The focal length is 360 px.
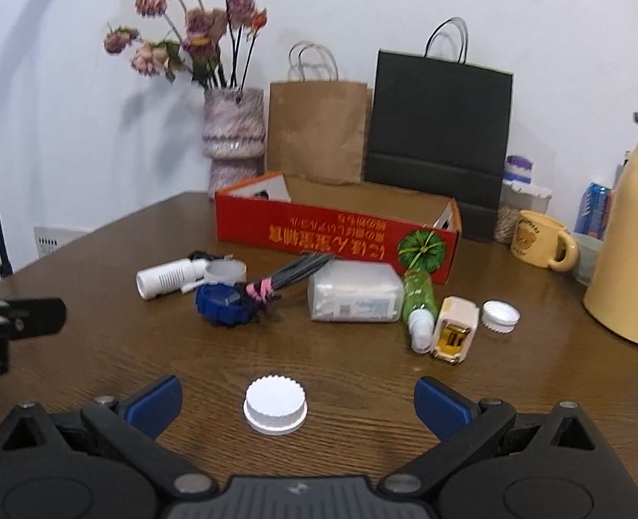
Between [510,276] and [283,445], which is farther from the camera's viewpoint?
[510,276]

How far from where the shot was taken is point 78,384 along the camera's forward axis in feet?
0.702

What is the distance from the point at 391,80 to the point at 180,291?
511 millimetres

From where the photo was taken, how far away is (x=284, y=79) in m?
0.727

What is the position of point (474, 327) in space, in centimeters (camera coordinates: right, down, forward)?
(12.8, 5.3, 27.1)

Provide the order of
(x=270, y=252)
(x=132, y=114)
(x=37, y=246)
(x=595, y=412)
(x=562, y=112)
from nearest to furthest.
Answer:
(x=595, y=412)
(x=270, y=252)
(x=562, y=112)
(x=132, y=114)
(x=37, y=246)

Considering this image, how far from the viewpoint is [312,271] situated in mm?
322

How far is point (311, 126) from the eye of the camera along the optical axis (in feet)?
2.269

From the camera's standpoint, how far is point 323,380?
0.255 metres

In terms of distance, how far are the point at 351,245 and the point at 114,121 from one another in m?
0.823

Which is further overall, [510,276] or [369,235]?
[510,276]

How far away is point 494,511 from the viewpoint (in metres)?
0.042

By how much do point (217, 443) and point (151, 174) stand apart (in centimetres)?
86.7

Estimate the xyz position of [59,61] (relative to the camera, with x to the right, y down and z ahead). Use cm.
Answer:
(-82.1, -67.7, 79.6)

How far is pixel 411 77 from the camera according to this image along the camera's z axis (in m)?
0.575

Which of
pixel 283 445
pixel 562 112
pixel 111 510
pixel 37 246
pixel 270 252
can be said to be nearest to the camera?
pixel 111 510

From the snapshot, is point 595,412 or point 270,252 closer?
point 595,412

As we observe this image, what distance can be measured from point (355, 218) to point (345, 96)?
355 mm

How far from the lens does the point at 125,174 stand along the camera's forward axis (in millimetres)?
898

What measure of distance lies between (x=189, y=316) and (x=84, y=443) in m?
0.259

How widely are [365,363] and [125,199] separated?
92.3 centimetres

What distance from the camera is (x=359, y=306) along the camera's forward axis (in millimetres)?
320

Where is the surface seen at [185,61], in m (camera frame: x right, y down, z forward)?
(-0.285, -0.445, 0.662)
